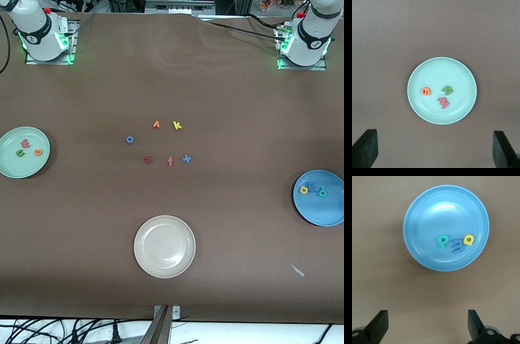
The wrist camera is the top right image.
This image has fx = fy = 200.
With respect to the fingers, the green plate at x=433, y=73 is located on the left.
